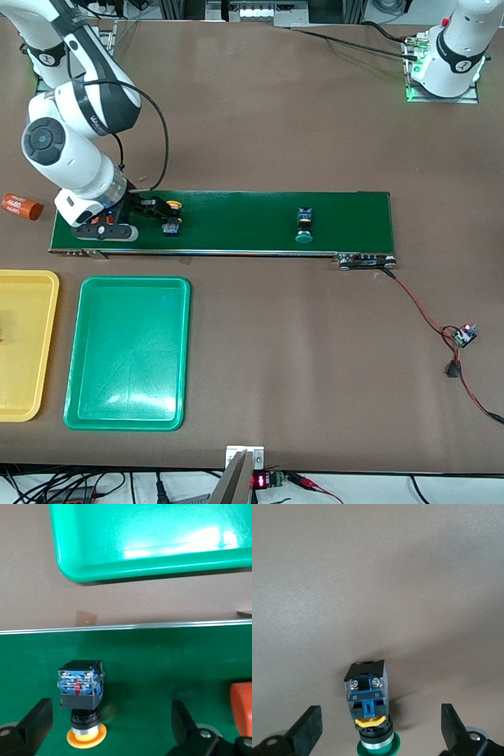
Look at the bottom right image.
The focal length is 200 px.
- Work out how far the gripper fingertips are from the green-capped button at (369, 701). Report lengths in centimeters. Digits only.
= 2.4
